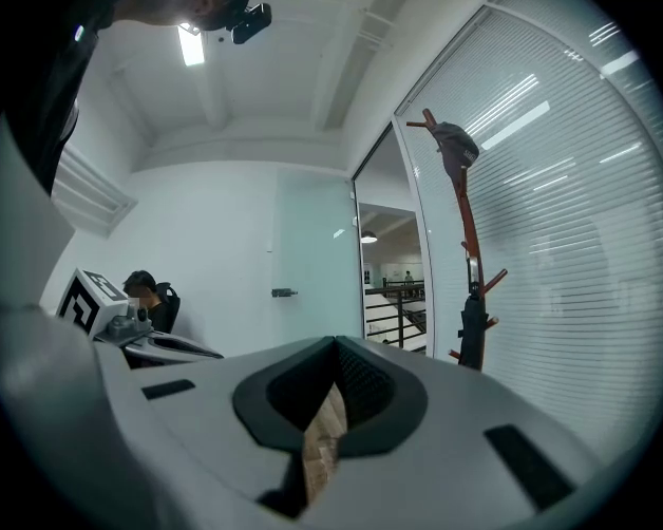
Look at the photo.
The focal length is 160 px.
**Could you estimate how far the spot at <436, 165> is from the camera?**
The depth is 0.66 meters.

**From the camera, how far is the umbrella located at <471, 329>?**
Approximately 0.30 meters.

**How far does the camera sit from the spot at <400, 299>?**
The camera is 2.10 meters from the spot at <400, 299>.

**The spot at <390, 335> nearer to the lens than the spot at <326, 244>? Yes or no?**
no

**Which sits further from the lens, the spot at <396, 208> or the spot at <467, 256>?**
That's the spot at <396, 208>.

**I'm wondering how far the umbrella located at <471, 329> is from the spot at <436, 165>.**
Around 0.81 meters, point to point.

